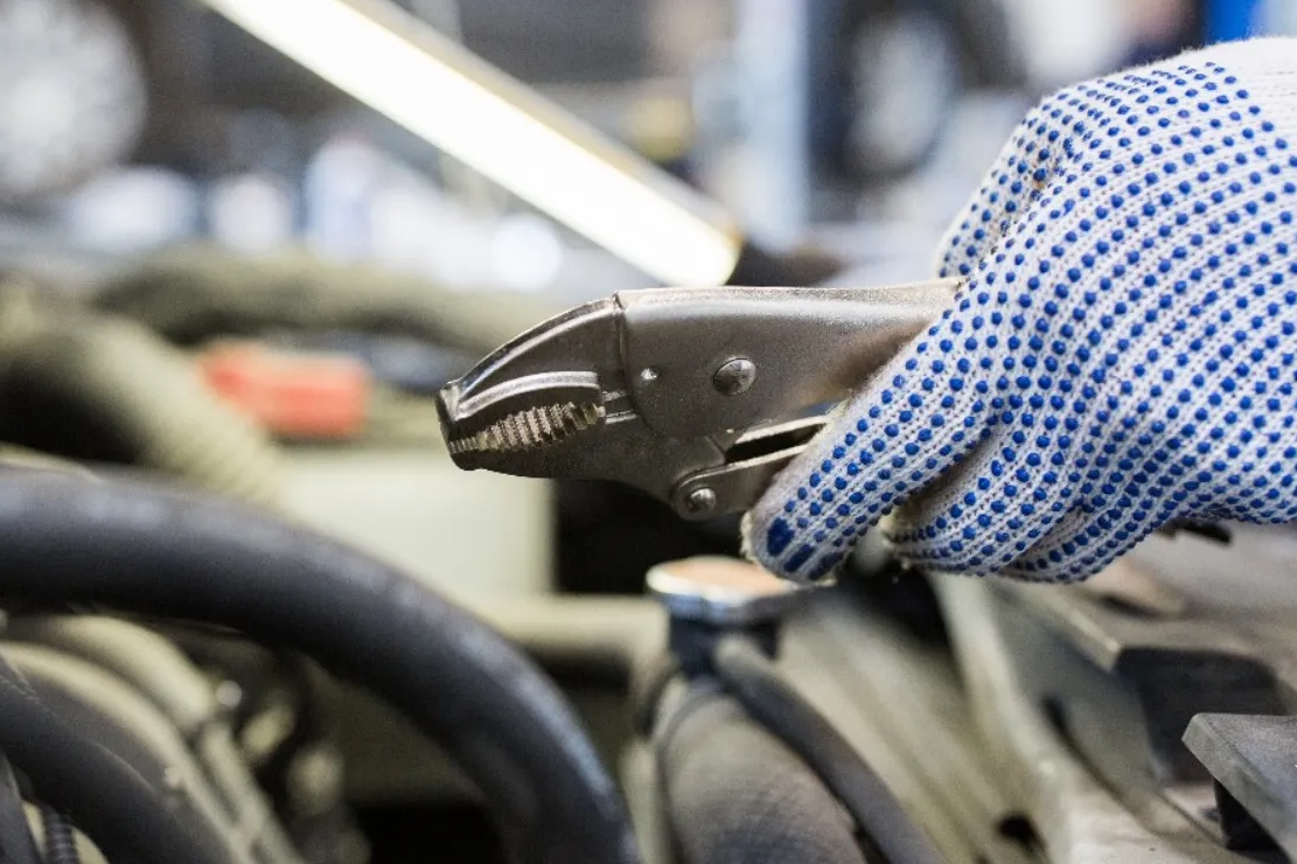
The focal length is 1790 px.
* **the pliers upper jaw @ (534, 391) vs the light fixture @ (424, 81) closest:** pliers upper jaw
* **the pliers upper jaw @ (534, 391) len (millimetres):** 46
